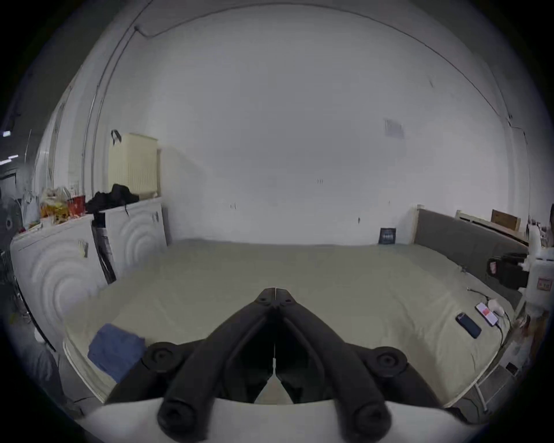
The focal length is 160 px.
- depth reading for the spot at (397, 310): 44.8 cm.
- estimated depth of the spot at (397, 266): 77.5 cm.
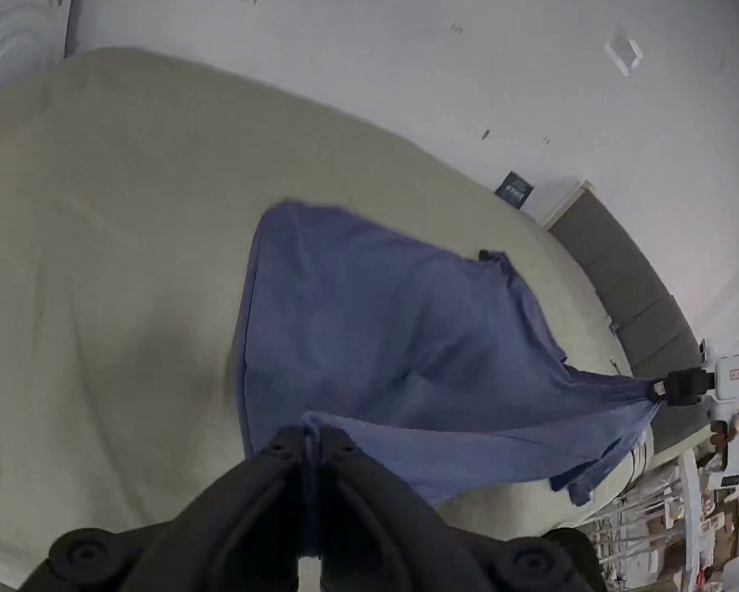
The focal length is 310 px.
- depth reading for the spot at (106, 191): 26.1 cm.
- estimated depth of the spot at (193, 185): 34.4 cm.
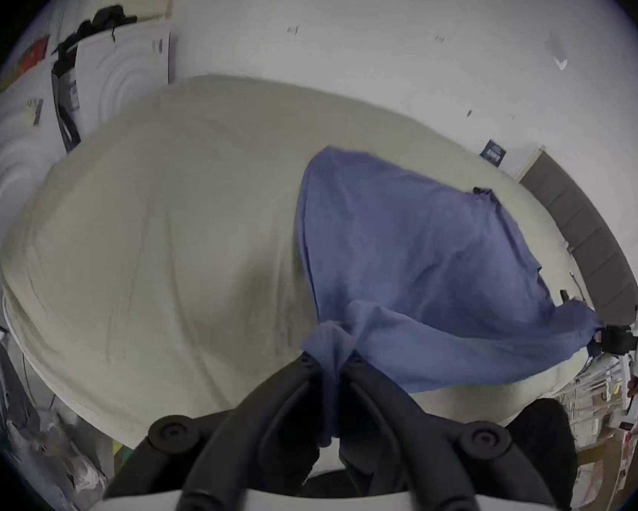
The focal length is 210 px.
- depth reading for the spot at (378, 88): 80.3 cm.
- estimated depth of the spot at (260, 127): 39.8 cm.
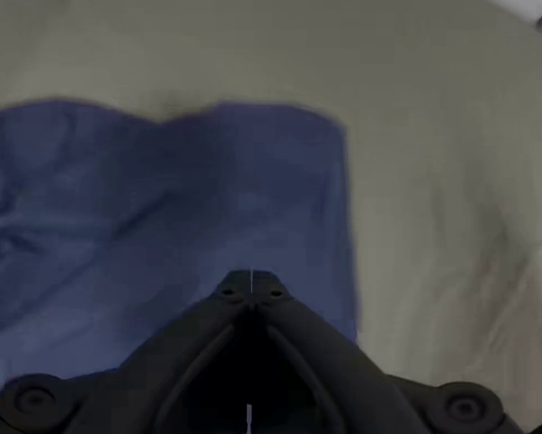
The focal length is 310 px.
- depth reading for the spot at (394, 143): 36.4 cm.
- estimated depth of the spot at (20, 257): 22.7 cm.
